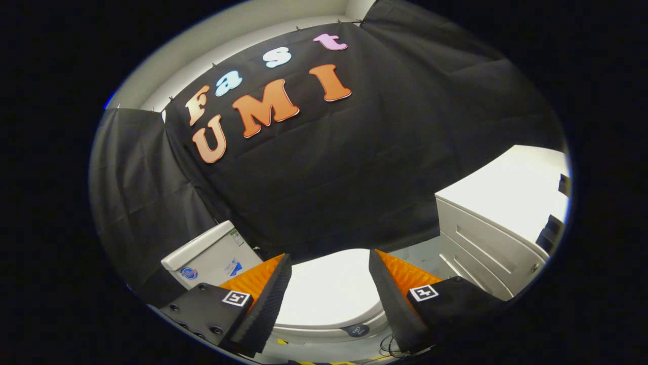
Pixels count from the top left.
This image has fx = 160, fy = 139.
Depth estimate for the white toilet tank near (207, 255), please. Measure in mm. Approximately 397 millimeters.
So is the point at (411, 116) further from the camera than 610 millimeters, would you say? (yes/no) Yes.
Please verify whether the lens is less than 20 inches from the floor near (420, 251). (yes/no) No.
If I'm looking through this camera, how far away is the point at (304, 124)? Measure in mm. Approximately 930 millimeters.
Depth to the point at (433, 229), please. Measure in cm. Approximately 108.5 centimeters.
